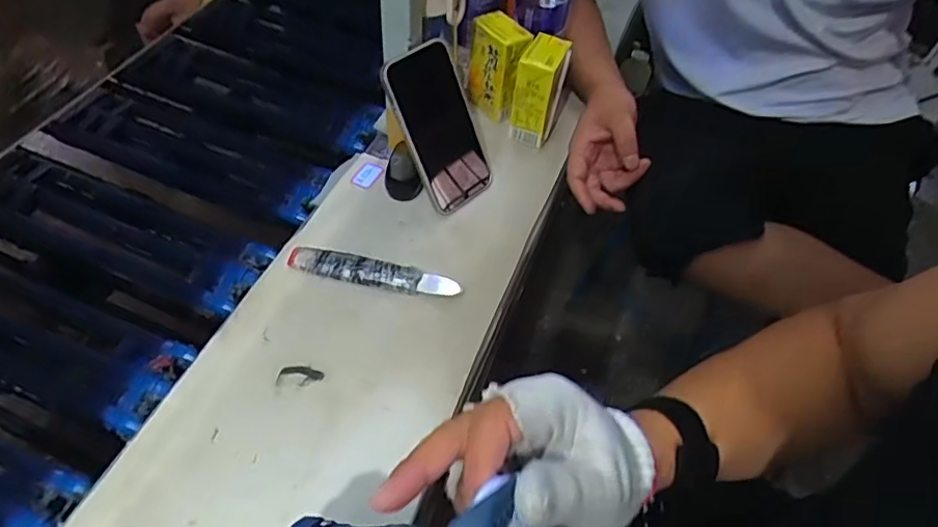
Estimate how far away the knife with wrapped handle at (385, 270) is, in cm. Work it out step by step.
Opposite edges: (289, 256), (462, 291)
Physical span ≈ 16.9 cm
Apparent span = √((462 − 289)² + (291 − 256)²) = 177 px
Focal length ≈ 580 px
Depth = focal length × physical span / apparent span = 580 × 16.9 / 177 = 55.4 cm
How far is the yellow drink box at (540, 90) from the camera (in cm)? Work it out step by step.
Opposite edges: (551, 35), (525, 143)
Physical span ≈ 12.8 cm
Apparent span = √((551 − 525)² + (143 − 35)²) = 111 px
Depth = focal length × physical span / apparent span = 580 × 12.8 / 111 = 66.9 cm
